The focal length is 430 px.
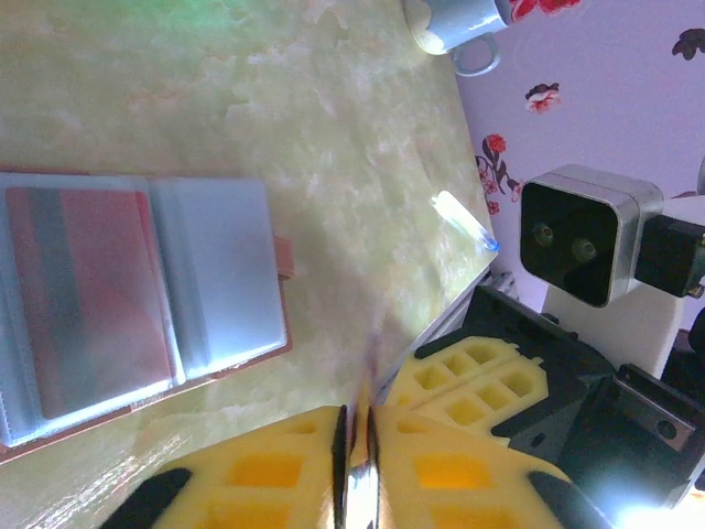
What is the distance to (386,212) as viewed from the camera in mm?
388

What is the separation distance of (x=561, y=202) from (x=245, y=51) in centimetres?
21.9

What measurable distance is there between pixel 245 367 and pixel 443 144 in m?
0.39

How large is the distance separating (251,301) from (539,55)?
1.769 ft

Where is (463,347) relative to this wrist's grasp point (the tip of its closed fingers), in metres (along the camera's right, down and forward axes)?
(0.042, 0.002, 0.072)

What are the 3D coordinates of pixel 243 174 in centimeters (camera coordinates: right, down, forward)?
(-6.5, -5.4, 25.9)

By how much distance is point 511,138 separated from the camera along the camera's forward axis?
616mm

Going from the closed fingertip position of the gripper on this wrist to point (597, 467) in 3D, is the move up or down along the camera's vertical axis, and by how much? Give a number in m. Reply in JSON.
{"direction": "down", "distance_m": 0.046}

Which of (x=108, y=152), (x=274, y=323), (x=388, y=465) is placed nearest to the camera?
(x=388, y=465)

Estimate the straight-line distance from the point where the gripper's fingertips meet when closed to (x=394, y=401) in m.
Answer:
0.05

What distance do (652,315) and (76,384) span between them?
0.696 ft

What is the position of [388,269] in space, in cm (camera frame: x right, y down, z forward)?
(3.1, 0.5, 37.8)

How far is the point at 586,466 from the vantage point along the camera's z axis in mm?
162

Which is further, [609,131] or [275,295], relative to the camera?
[609,131]

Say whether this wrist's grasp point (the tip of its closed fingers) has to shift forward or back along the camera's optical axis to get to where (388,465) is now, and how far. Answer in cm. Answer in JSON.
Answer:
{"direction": "back", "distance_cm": 2.9}

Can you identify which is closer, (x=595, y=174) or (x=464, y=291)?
(x=595, y=174)

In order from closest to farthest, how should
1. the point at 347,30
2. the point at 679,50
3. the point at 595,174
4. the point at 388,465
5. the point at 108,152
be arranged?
1. the point at 388,465
2. the point at 595,174
3. the point at 108,152
4. the point at 347,30
5. the point at 679,50

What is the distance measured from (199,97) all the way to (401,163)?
228 mm

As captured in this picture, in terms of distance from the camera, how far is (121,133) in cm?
20.1

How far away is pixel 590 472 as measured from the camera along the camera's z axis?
16.0cm

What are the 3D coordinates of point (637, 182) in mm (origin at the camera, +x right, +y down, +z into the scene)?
(95, -27, 144)

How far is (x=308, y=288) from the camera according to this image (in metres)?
0.29

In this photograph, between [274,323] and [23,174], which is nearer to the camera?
[23,174]

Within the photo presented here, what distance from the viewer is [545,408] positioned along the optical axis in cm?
13.7

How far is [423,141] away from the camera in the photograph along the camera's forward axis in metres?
0.47

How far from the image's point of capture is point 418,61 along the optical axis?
494mm

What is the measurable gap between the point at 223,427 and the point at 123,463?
5.1 centimetres
